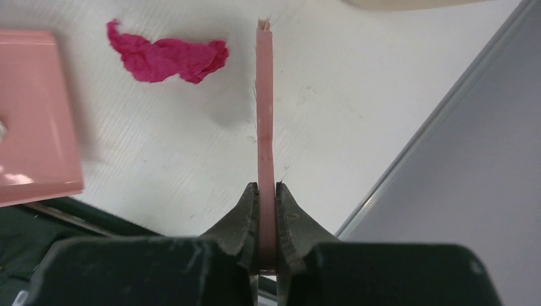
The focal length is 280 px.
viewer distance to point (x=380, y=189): 0.434m.
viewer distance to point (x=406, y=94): 0.382m.
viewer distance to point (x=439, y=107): 0.406m.
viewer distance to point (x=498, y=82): 0.393m.
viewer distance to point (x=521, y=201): 0.320m.
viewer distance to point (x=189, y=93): 0.302m.
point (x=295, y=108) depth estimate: 0.343m.
